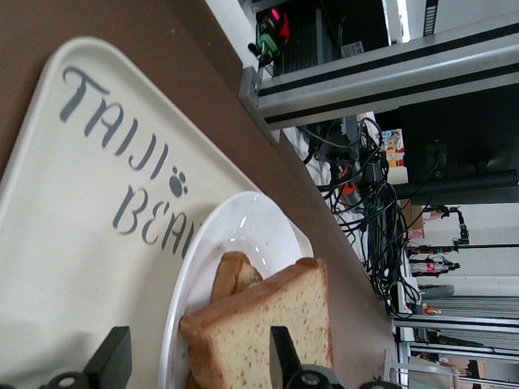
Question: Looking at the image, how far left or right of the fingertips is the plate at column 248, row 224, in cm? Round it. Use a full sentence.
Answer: The left/right displacement of the plate at column 248, row 224 relative to the tool tip is 3 cm right.

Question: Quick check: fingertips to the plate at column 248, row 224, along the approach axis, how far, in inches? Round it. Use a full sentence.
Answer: Only counting the approach direction, the plate at column 248, row 224 is forward of the fingertip plane by 5 in.

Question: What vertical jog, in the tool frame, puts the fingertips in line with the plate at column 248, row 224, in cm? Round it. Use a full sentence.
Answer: The up/down offset of the plate at column 248, row 224 from the tool axis, in the gripper's own frame, is 4 cm up.

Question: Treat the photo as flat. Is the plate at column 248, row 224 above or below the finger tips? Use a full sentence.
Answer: The plate at column 248, row 224 appears above the finger tips in the photo.

